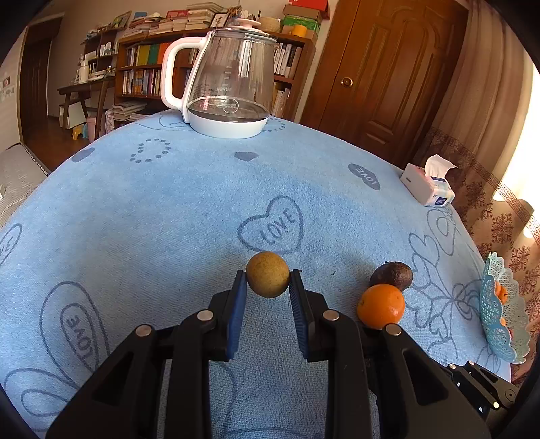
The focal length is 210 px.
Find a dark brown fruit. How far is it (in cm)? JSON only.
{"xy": [392, 273], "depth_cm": 14.6}
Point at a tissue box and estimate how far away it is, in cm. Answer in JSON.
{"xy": [432, 191], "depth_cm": 31.0}
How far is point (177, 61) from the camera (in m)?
1.022
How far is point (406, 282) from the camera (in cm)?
14.4
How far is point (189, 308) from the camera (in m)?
0.123
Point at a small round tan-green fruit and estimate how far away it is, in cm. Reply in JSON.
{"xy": [267, 270], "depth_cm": 11.2}
